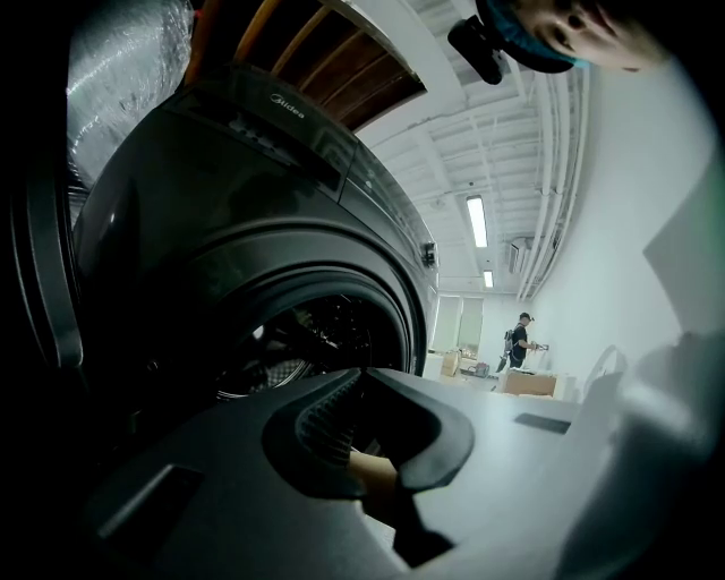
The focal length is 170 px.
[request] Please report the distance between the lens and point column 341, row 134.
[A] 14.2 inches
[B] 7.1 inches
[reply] [B]
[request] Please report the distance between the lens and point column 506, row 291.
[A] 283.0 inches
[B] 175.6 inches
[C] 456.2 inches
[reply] [B]
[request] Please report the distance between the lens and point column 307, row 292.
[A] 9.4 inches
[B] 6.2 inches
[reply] [B]
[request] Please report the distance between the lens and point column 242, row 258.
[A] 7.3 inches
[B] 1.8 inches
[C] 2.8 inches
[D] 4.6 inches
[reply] [D]
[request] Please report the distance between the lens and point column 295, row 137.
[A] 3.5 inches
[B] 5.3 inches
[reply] [B]
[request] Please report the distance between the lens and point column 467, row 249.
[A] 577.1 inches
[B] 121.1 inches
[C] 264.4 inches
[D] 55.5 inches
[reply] [B]
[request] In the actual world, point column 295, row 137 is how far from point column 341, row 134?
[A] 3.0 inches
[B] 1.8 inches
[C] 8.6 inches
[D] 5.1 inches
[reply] [A]
